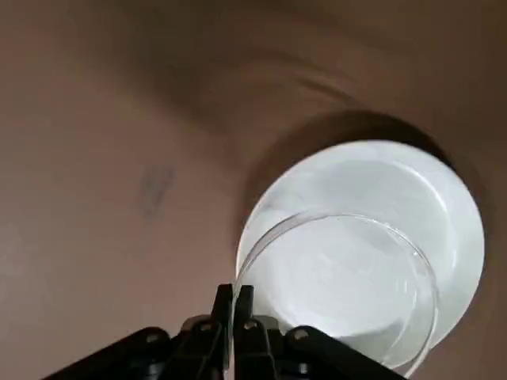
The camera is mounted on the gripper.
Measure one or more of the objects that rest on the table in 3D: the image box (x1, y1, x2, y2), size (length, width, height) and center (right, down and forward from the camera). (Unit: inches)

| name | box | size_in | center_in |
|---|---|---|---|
| white plate | [237, 141, 484, 346] | [7.2, 4.8, 0.7] | [3.7, 1.1, 9.0] |

